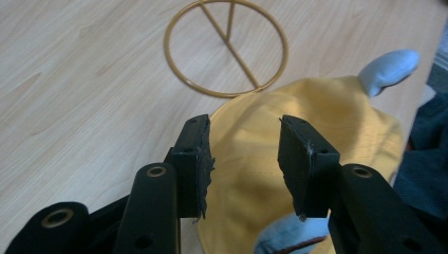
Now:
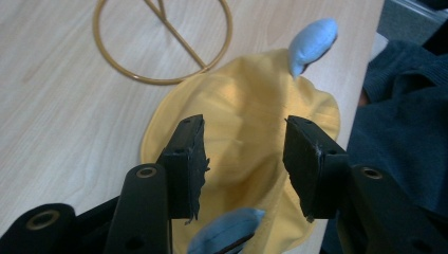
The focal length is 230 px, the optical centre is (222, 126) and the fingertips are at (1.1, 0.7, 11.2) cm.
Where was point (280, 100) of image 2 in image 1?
[356, 115]
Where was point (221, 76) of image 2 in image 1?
[281, 94]
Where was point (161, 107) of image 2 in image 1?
[215, 116]
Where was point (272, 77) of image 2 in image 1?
[345, 96]
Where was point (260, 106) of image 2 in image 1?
[323, 123]
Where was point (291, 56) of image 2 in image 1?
[365, 79]
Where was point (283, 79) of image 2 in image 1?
[360, 98]
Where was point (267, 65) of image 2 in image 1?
[338, 86]
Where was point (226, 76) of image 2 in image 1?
[287, 95]
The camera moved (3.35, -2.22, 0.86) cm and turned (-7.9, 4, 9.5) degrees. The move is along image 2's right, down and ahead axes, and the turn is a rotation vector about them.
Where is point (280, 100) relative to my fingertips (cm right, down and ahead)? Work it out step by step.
Match in image 1: (356, 115)
Lens distortion: small
With the camera's turn undone = (356, 115) rotated by (7.9, -4, -9.5) degrees = (332, 63)
Disparity in x = 332 − 280 = 52 px
Pixels from centre = 332 − 222 = 110 px
Depth = (focal length × move right − pixels from centre × move ahead) ÷ disparity = (230 × 3.35 − 110 × 0.86) ÷ 52 = (770.5 − 94.6) ÷ 52 = 675.9 ÷ 52 = 13.0 cm
Right of the camera = (x − centre x) × depth ÷ focal length = (280 − 222) × 13.0 ÷ 230 = 3.3 cm
Down from the camera = (y − centre y) × depth ÷ focal length = (100 − 126) × 13.0 ÷ 230 = -1.5 cm
From the fingertips = (right, down, depth) − fingertips = (3.3, -1.5, 13.0) − (1.1, 0.7, 11.2) = (2.2, -2.2, 1.8) cm
If I closed now, would that point be between the fingertips? no
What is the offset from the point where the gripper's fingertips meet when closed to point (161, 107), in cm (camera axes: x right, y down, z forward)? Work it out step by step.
Match in image 1: (215, 116)
Lens distortion: small
With the camera's turn undone = (215, 116) rotated by (7.9, -4, -9.5) degrees = (194, 87)
Disparity in x = 194 − 161 = 33 px
Pixels from centre = 194 − 222 = -28 px
Depth = (focal length × move right − pixels from centre × move ahead) ÷ disparity = (230 × 3.35 − (-28) × 0.86) ÷ 33 = (770.5 − (-24.08)) ÷ 33 = 794.58 ÷ 33 = 24.1 cm
Right of the camera = (x − centre x) × depth ÷ focal length = (161 − 222) × 24.1 ÷ 230 = -6.4 cm
Down from the camera = (y − centre y) × depth ÷ focal length = (107 − 126) × 24.1 ÷ 230 = -2.0 cm
From the fingertips = (right, down, depth) − fingertips = (-6.4, -2.0, 24.1) − (1.1, 0.7, 11.2) = (-7.5, -2.7, 12.9) cm
If I closed now, would that point be between the fingertips? no
